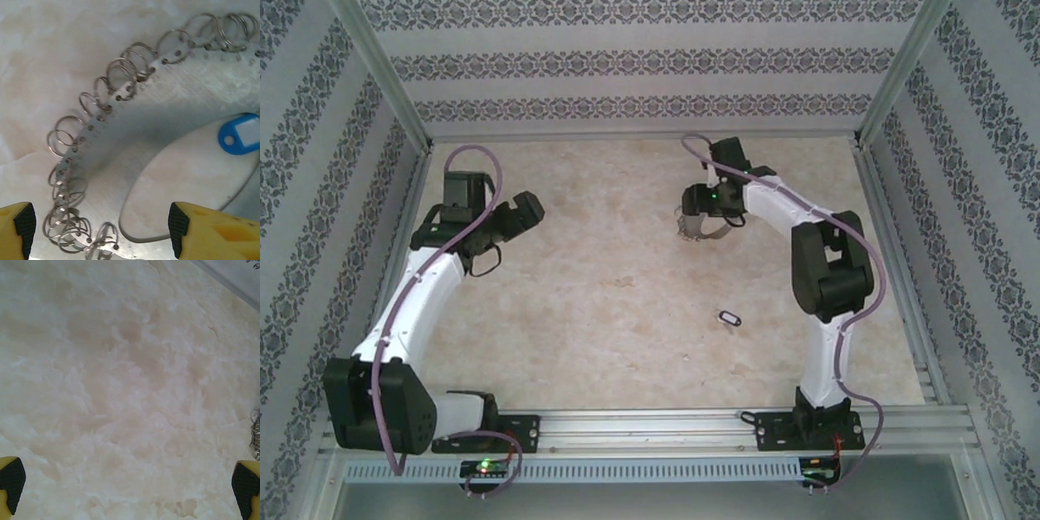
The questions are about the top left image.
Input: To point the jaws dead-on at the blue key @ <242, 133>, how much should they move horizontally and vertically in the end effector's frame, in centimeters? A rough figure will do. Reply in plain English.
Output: 9 cm to the right and 1 cm up in the gripper's own frame.
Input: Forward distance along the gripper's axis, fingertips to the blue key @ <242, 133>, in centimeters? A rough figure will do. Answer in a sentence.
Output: I'd say 5 cm.
